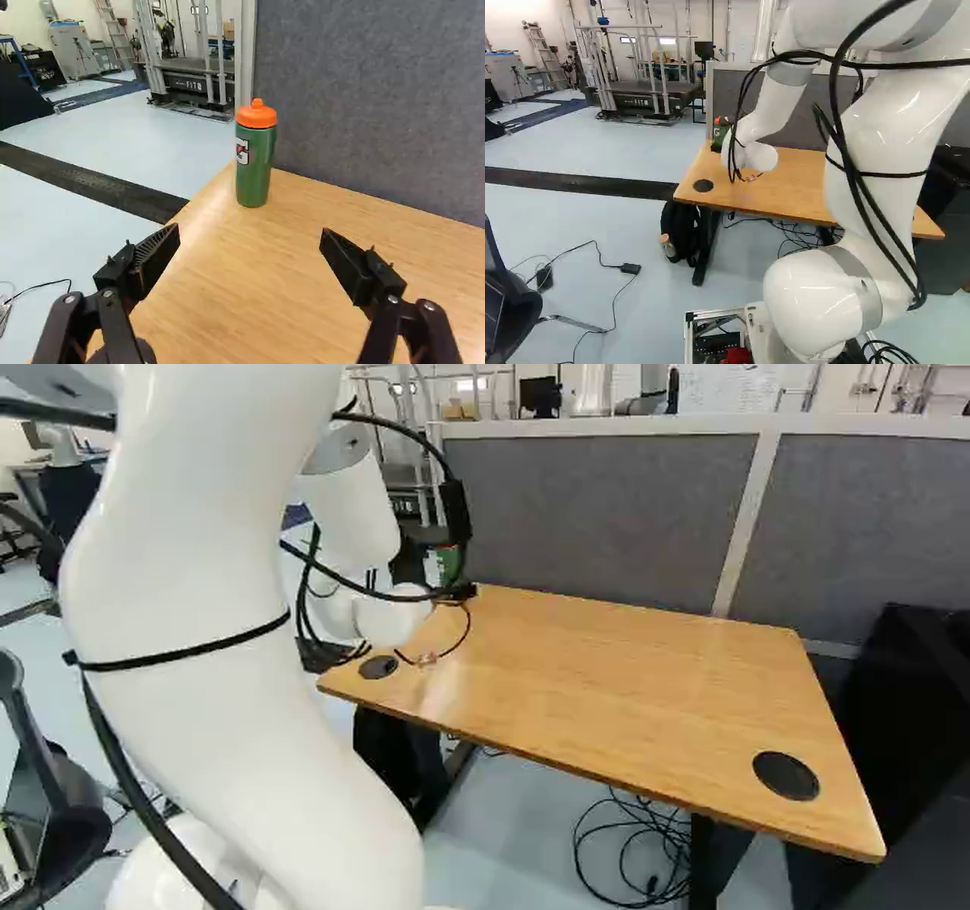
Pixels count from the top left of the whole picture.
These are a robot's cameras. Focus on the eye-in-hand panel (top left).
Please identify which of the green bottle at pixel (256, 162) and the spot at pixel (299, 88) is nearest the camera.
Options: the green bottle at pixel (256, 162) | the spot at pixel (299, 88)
the green bottle at pixel (256, 162)
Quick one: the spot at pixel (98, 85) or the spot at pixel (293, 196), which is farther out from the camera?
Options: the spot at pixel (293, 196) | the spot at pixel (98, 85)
the spot at pixel (98, 85)
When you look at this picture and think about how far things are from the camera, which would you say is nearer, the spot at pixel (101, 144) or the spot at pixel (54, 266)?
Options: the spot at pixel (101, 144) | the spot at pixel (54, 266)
the spot at pixel (54, 266)
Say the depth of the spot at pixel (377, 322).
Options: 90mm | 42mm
90mm
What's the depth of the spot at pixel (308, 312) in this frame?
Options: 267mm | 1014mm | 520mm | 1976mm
267mm
